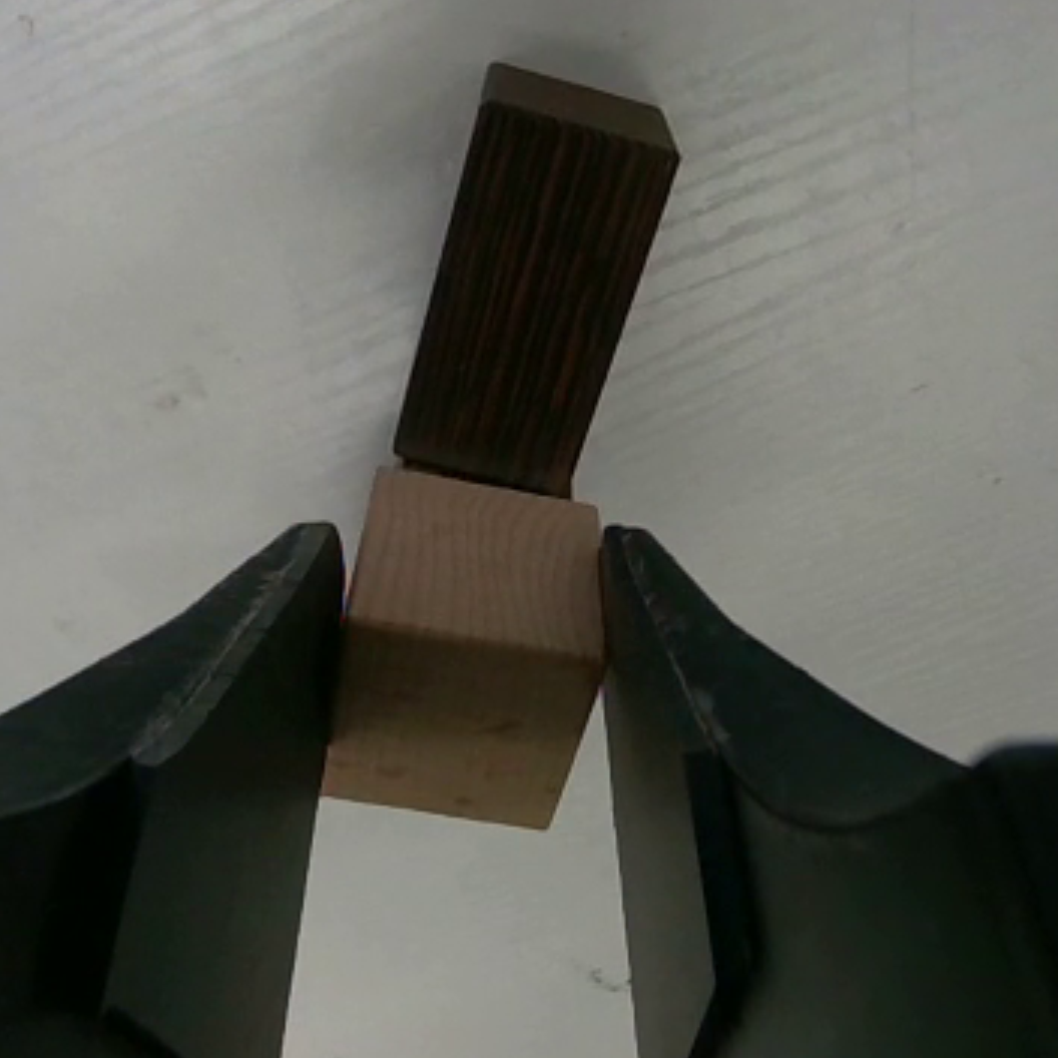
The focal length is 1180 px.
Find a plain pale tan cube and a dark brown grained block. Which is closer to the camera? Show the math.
Plain pale tan cube: at (476, 638), depth: about 13.6 cm
Dark brown grained block: at (569, 166), depth: about 16.7 cm
Compare the depths: 13.6 < 16.7
Closer to the camera: plain pale tan cube
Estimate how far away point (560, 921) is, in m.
0.281
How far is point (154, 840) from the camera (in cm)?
7.1
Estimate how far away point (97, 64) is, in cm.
18.9
